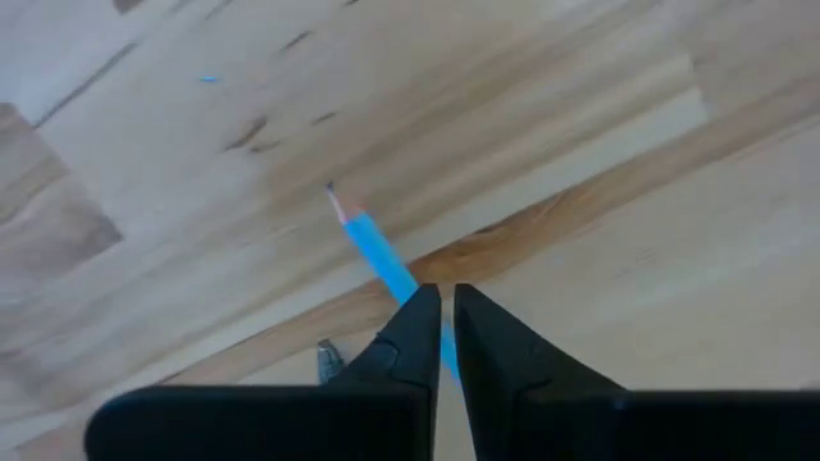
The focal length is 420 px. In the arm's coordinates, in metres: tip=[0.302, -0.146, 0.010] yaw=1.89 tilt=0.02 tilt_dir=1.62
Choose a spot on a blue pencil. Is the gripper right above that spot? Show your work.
Blue pencil: at (378, 250)
Where the gripper would land: (447, 289)
Offset right in the image ~ -0.019 m
Offset up in the image ~ 0.012 m
Image right, in the arm's axes = (cos(yaw), sin(yaw)) = (cos(1.89), sin(1.89)) = (-0.314, 0.949)
Image up, in the arm's axes = (-sin(yaw), cos(yaw)) = (-0.949, -0.314)
Move = offset right * image right + offset up * image up = -0.019 * (-0.314, 0.949) + 0.012 * (-0.949, -0.314) = (-0.005, -0.022) m
Target = tip + move = (0.302, -0.146) + (-0.005, -0.022) = (0.297, -0.168) m
Length of the move = sqrt((-0.005)**2 + (-0.022)**2) = 0.023 m
Lined up (within 0.02 m)? 0.023 >= 0.02, so no
